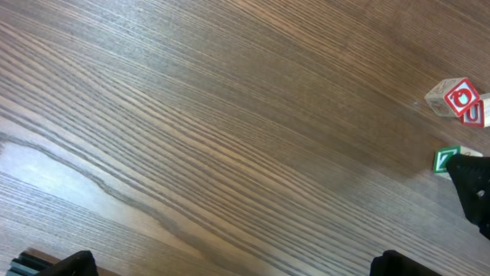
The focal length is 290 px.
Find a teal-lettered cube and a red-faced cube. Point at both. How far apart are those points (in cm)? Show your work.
Teal-lettered cube: at (446, 152), depth ≈ 33.2 cm
Red-faced cube: at (451, 98), depth ≈ 29.7 cm
Offset across the image ≈ 5.8 cm
Depth offset = 33.2 − 29.7 = 3.5 cm
Distance = √(offset across the image² + depth offset²) = √(5.8² + 3.5²) = 6.8 cm
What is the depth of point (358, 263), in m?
0.36
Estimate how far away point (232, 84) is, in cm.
31.5
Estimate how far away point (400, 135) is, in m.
0.33
